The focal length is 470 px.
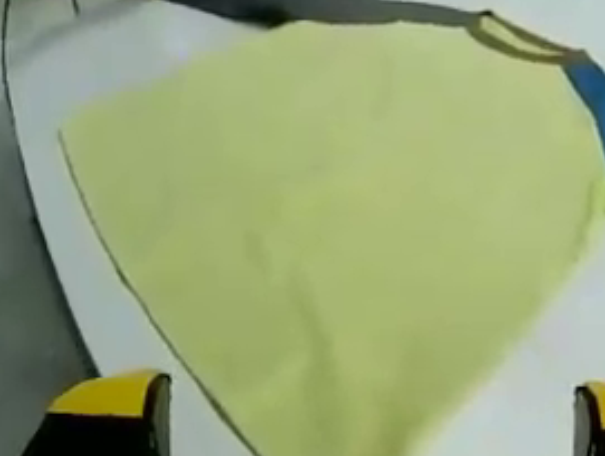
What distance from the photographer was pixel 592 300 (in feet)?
0.701

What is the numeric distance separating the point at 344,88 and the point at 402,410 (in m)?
0.258

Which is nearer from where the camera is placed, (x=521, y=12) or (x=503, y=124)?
(x=503, y=124)

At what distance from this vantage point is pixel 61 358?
0.221 metres

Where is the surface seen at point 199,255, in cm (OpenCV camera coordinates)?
(-5.7, 1.6, 25.8)

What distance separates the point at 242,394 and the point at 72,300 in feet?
0.381

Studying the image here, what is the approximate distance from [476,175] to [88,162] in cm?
27.5

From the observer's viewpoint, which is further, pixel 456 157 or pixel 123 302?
pixel 456 157

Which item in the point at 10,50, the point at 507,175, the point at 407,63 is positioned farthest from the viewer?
the point at 10,50

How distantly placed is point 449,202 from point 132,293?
188 millimetres

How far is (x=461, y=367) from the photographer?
19.9 cm

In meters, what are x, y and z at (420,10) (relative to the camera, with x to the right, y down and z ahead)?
(0.128, -0.239, 0.470)

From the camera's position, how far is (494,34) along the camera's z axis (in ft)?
1.357

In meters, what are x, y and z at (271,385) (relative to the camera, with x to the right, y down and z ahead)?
(-0.015, 0.070, 0.203)

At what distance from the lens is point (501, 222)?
255 mm

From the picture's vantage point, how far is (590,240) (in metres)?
0.237

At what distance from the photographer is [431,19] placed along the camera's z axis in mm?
450

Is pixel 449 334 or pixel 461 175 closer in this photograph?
pixel 449 334

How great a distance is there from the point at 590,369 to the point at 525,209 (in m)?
0.108

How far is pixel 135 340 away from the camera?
0.741ft

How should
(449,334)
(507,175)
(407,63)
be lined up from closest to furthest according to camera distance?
(449,334) < (507,175) < (407,63)

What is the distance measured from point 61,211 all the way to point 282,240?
0.160 meters

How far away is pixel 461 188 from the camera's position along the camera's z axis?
0.277 m
